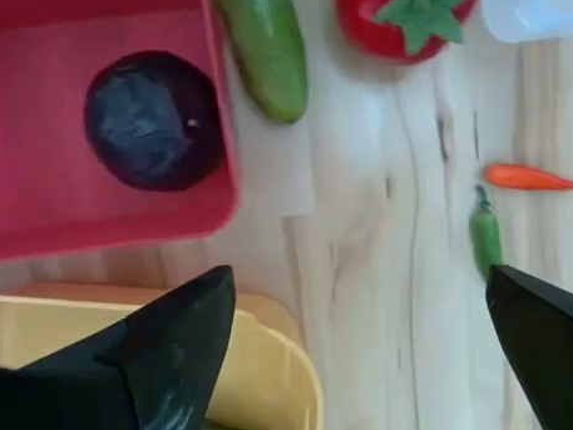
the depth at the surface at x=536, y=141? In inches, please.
9.2 in

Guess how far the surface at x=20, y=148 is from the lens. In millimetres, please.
246 mm

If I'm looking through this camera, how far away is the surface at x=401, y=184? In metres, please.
0.241 m

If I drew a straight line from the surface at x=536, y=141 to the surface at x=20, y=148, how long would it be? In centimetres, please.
30.4 cm

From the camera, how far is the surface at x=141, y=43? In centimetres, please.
23.5 cm

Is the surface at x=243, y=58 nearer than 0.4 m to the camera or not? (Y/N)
Y

